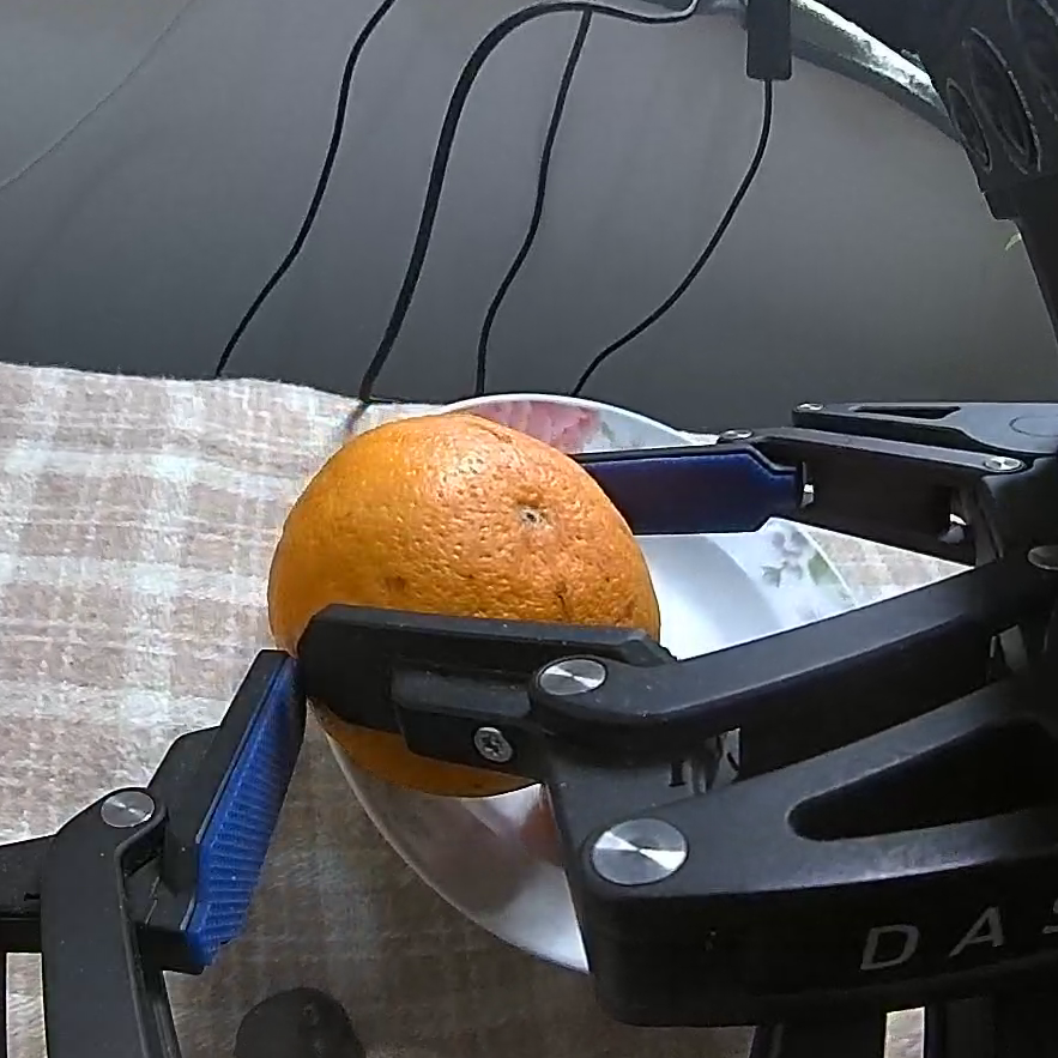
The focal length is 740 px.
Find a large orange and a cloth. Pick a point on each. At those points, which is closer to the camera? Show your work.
Large orange: at (435, 514), depth ≈ 11.4 cm
Cloth: at (2, 579), depth ≈ 16.9 cm
Comparison: 11.4 < 16.9
Closer to the camera: large orange
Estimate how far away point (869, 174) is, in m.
0.371
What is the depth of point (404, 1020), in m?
0.131
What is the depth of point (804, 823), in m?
0.049
